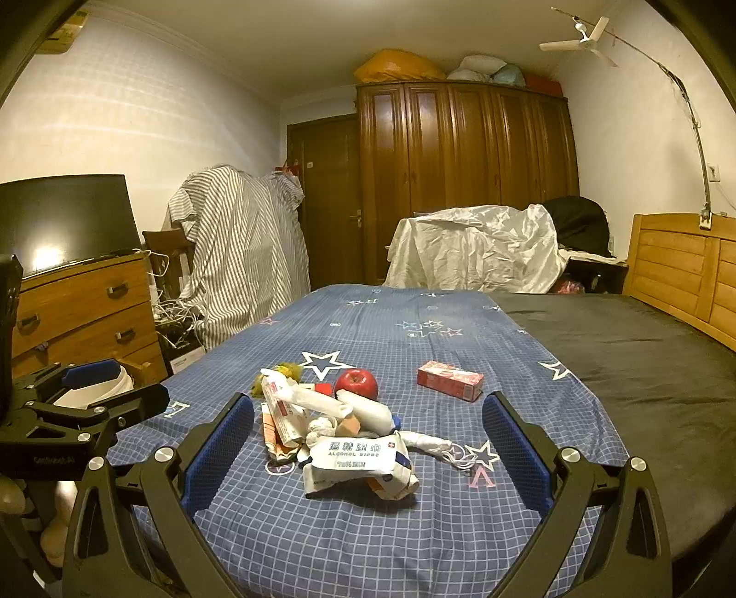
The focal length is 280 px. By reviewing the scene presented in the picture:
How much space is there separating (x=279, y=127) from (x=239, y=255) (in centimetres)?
204.2

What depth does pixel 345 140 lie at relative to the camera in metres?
2.49

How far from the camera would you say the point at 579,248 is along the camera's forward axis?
4.463 feet

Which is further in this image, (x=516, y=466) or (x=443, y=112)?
(x=443, y=112)

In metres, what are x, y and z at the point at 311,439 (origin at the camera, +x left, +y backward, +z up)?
(0.070, -0.331, -0.157)

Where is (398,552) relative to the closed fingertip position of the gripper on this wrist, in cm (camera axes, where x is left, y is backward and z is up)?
(-2.9, -7.0, -19.0)

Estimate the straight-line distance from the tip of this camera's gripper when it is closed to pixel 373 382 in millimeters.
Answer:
355

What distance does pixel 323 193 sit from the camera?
2.69 meters

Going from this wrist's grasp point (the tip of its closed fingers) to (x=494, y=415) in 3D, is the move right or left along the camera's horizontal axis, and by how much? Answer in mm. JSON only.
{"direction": "right", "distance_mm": 53}

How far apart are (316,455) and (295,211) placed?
254.8 cm

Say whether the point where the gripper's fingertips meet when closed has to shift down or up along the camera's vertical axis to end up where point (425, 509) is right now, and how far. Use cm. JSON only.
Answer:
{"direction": "down", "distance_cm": 17.4}

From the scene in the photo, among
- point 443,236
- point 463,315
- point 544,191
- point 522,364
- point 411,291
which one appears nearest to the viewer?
point 522,364

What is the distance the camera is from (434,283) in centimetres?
165.4

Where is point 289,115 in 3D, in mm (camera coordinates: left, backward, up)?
(862, -2489, 2220)

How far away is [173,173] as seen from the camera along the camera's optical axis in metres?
1.31

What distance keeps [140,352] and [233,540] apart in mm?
1040

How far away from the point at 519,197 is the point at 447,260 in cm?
98.9

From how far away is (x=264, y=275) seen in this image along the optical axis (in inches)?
67.84

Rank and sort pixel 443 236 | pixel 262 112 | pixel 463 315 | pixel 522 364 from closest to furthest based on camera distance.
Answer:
pixel 522 364 < pixel 463 315 < pixel 443 236 < pixel 262 112

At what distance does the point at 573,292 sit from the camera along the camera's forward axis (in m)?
1.31

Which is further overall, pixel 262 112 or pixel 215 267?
pixel 262 112

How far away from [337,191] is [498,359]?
8.251ft

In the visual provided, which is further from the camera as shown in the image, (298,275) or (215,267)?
(298,275)

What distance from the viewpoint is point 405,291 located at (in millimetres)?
1345

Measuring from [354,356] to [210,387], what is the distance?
13.51 inches

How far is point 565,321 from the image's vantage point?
0.88m

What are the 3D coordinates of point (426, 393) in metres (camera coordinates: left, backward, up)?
(-0.112, -0.515, -0.147)
